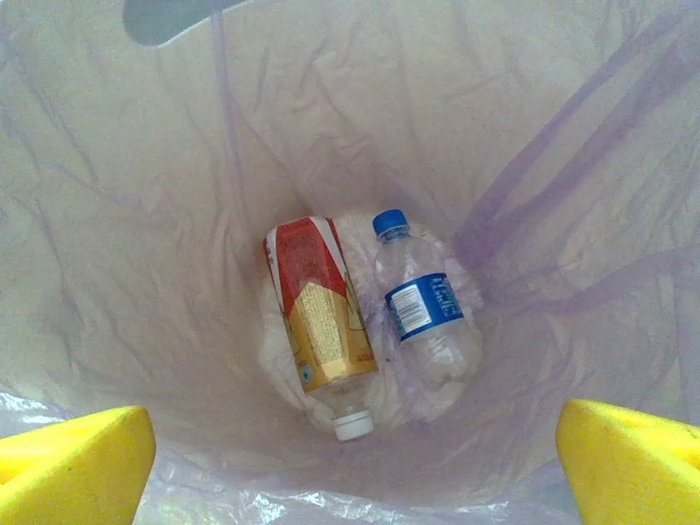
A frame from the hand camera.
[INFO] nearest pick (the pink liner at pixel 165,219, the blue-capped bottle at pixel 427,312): The pink liner.
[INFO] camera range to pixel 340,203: 393 millimetres.
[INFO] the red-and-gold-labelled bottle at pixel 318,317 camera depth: 338 millimetres.
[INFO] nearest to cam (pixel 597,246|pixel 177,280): Pixel 597,246.
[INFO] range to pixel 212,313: 324 millimetres.
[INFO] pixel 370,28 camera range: 221 millimetres.
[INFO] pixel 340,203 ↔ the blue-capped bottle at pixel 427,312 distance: 128 millimetres.
